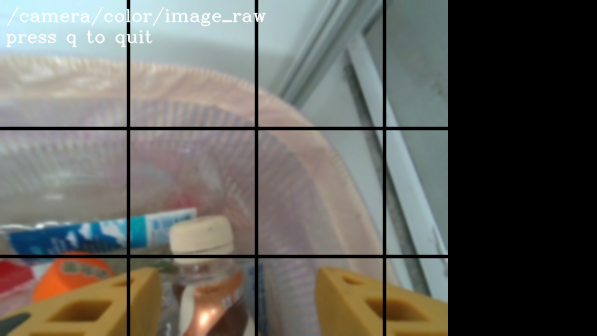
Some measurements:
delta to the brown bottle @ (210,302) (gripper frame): Left 1.3 cm, down 4.2 cm, forward 2.8 cm
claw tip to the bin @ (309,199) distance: 7.1 cm
